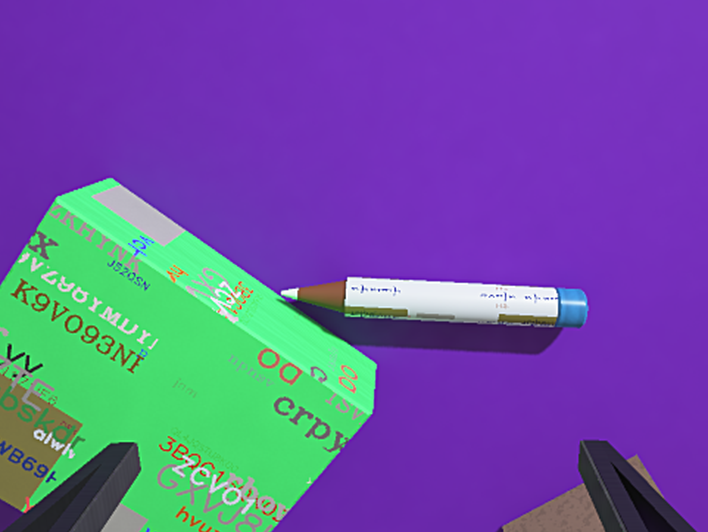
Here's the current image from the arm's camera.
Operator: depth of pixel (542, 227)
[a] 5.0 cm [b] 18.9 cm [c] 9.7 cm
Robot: [b]
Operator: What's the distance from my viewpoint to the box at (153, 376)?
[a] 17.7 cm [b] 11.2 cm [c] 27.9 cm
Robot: [a]
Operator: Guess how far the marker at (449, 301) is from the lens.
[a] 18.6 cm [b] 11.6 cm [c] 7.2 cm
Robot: [a]
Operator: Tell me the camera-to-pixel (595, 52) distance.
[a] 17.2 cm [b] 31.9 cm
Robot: [a]
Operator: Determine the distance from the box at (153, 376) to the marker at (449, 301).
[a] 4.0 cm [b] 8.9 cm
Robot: [b]
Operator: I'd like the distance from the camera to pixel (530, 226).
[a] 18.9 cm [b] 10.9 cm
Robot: [a]
